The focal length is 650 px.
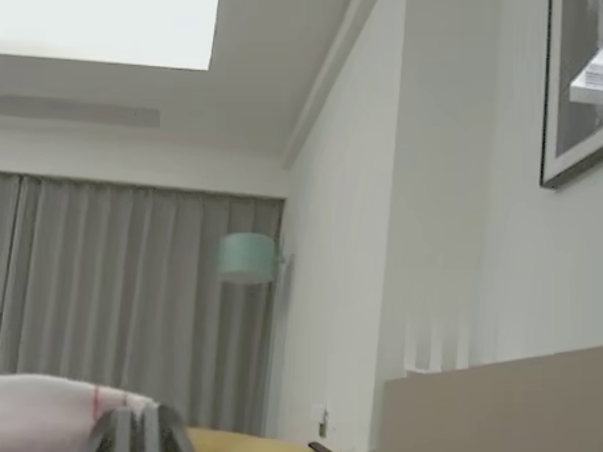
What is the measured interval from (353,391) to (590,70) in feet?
3.258

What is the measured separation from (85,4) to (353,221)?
4.817ft

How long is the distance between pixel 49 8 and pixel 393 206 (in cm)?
177.7

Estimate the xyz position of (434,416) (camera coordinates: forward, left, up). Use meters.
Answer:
(1.487, -0.291, -0.418)

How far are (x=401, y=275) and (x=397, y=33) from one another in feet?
2.559

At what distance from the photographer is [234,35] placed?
3.065 m

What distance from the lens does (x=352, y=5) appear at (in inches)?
108.45

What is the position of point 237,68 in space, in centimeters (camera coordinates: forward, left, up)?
(329.7, 31.4, 72.5)

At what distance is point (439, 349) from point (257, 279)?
1.650 m

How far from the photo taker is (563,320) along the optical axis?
1.592 m

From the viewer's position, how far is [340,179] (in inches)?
106.48

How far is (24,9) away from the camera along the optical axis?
2857 millimetres

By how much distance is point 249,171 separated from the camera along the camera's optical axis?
4000mm

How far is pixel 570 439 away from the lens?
3.339 ft

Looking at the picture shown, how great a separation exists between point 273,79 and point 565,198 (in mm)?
1925

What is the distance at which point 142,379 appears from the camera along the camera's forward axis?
11.551 ft

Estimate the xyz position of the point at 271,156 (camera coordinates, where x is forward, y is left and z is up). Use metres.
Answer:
(4.056, 0.185, 0.393)

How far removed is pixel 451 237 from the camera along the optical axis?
2030 millimetres
